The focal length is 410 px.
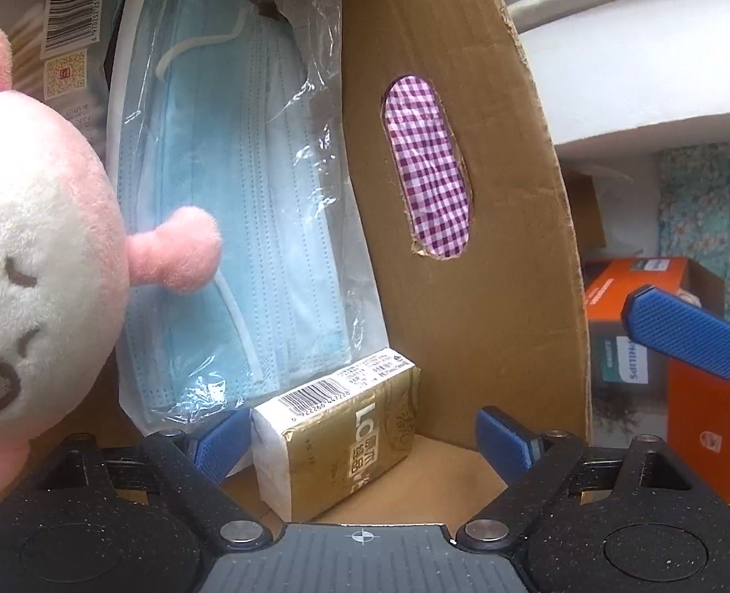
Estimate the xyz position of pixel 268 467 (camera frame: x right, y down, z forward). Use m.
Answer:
(-0.036, 0.063, 0.141)

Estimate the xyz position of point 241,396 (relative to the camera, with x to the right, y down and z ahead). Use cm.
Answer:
(-4.4, 3.5, 13.9)

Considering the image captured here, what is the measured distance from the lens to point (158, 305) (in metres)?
0.122

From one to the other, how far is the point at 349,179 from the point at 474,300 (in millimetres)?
74

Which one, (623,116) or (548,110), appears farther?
(548,110)

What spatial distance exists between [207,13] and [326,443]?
6.61 inches

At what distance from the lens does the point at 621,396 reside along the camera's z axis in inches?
27.08

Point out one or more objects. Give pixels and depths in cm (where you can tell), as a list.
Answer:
- flat packet (64,54): 9.3 cm
- oval hand-hole (429,171): 16.3 cm
- gold tissue pack (340,431): 14.9 cm
- plush toy (3,292)

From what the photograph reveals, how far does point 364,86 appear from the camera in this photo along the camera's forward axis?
0.167 m

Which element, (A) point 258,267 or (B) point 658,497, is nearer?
(B) point 658,497

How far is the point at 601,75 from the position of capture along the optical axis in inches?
25.86

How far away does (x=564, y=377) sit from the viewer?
0.143 m

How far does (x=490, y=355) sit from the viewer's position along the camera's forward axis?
0.548ft

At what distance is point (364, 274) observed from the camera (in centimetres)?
18.2

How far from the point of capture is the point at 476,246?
0.518ft

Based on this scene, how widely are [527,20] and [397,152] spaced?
0.865 m

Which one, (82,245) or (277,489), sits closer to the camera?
(82,245)

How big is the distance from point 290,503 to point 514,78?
0.564 feet
